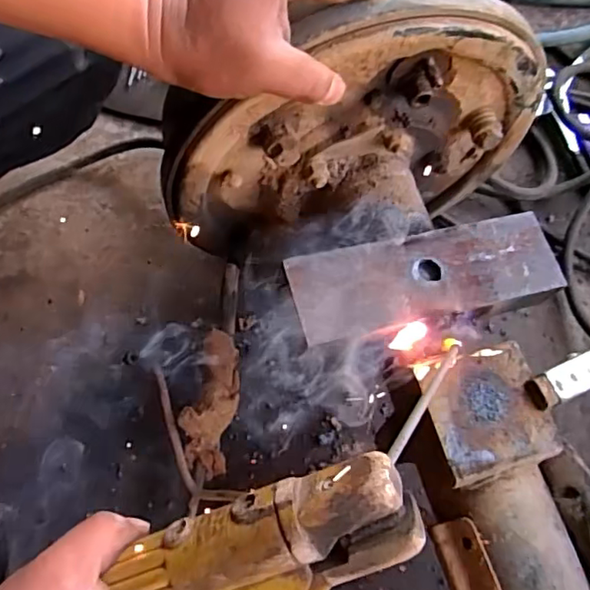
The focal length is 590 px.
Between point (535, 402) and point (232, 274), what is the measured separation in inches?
10.19

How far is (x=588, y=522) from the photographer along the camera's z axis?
370 mm

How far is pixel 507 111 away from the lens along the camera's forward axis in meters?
0.464

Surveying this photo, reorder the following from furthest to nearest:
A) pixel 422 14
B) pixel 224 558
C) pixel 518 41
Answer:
pixel 518 41 → pixel 422 14 → pixel 224 558

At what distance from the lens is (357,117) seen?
0.413 meters

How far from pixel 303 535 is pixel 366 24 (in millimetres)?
280

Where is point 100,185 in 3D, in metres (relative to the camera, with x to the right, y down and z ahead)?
(-0.221, -0.124, 0.666)

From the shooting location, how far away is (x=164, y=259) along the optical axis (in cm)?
62.9

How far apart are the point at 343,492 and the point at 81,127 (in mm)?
427

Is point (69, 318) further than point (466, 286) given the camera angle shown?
Yes

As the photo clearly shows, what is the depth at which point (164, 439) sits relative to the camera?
1.816ft

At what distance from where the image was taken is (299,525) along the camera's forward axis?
0.881 feet

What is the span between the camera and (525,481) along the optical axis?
36.4 cm

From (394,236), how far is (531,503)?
7.60 inches

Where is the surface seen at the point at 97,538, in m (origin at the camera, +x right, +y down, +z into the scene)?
(-0.099, 0.122, 0.293)

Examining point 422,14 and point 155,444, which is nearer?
point 422,14

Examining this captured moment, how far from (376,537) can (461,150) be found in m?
0.347

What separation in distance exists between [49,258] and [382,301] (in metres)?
0.399

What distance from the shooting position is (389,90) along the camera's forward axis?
1.308 ft

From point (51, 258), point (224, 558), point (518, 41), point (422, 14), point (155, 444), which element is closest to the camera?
point (224, 558)

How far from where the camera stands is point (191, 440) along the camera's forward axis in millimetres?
501

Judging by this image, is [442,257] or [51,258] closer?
[442,257]

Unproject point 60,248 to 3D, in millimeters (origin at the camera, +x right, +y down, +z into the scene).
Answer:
(-253, -50, 631)
